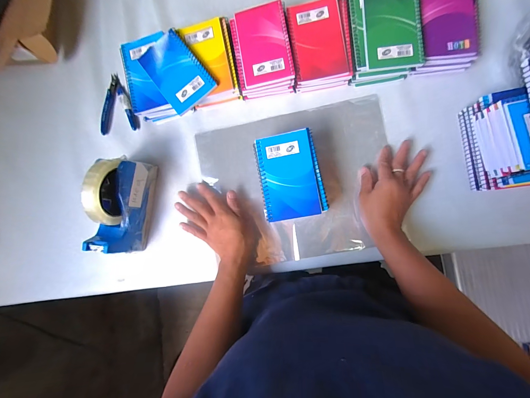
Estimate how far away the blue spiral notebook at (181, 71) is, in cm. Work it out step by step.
Endpoints: (154, 44), (199, 101)
Physical size ≈ 12.3 cm
Apparent size = √((199 − 154)² + (101 − 44)²) = 73 px
Focal length ≈ 250 px
Depth = focal length × physical size ÷ apparent size = 250 × 12.3 ÷ 73 = 42.1 cm
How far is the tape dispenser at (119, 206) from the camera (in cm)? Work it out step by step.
Endpoints: (119, 158), (119, 253)
Physical size ≈ 15.8 cm
Apparent size = 253 − 158 = 95 px
Depth = focal length × physical size ÷ apparent size = 250 × 15.8 ÷ 95 = 41.6 cm
